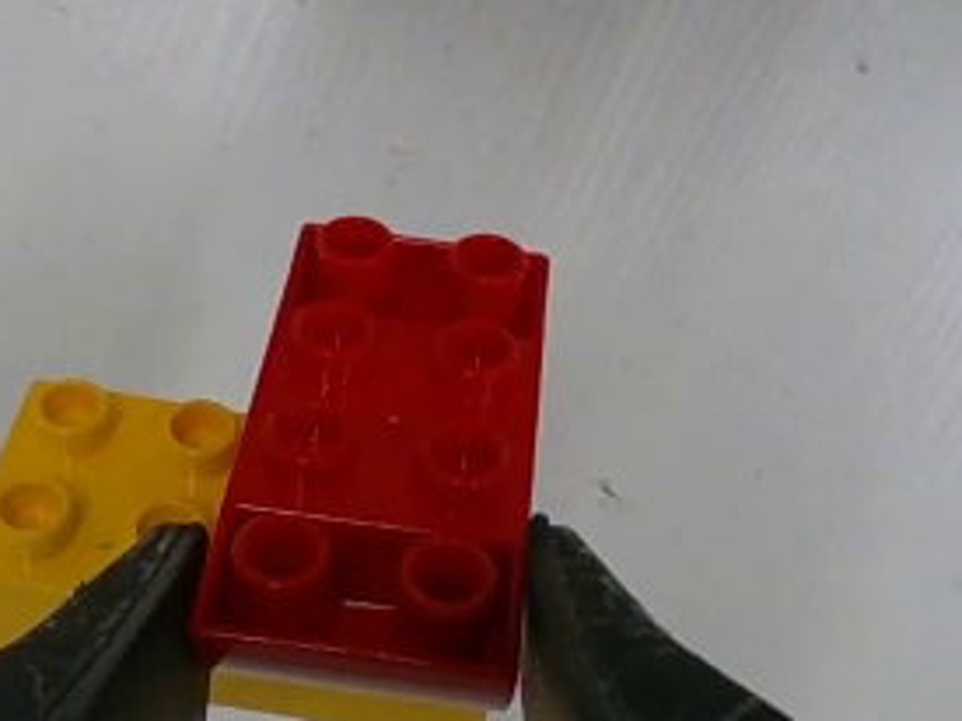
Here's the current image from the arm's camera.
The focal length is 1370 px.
Prompt: How wide is the red lego located at x=369, y=551 where the fingers would close on it? A rough figure will do.
Response: 0.03 m

Prompt: The red lego located at x=369, y=551 and the studded yellow block located at x=96, y=470: which is further from the camera?
Options: the red lego | the studded yellow block
Response: the studded yellow block

Prompt: Estimate the true distance between the red lego located at x=369, y=551 and the studded yellow block located at x=96, y=470.
Options: 0.09 m | 0.04 m | 0.02 m
Response: 0.04 m

